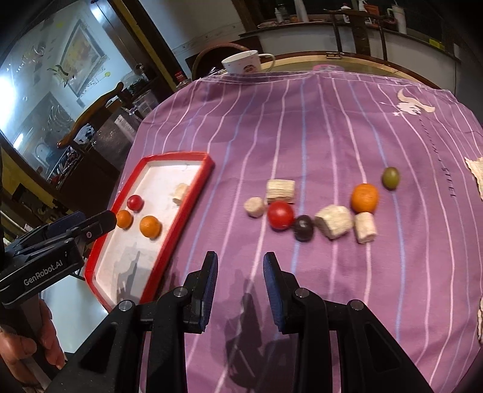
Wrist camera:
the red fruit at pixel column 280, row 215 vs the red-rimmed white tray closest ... the red fruit
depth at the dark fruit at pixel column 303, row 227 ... 7.1 in
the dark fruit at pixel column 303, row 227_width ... 0.9 in
